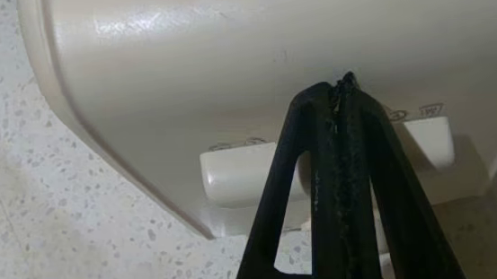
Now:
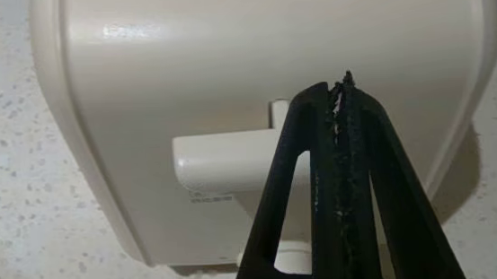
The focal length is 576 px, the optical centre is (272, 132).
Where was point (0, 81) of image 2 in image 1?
hidden
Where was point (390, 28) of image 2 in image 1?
out of view
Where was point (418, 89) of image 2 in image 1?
[483, 62]
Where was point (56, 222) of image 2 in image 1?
[121, 191]
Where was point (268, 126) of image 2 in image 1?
hidden
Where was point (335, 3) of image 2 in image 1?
out of view
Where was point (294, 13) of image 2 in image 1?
out of view
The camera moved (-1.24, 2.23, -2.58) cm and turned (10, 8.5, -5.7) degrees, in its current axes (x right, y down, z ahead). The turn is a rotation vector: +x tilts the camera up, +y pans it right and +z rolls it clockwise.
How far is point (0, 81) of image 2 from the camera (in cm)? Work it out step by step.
In image 1: hidden, so can't triangulate
Depth by eye ≈ 33.3 cm
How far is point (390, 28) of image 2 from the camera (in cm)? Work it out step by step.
In image 1: out of view, so can't triangulate
Depth by eye ≈ 14.6 cm
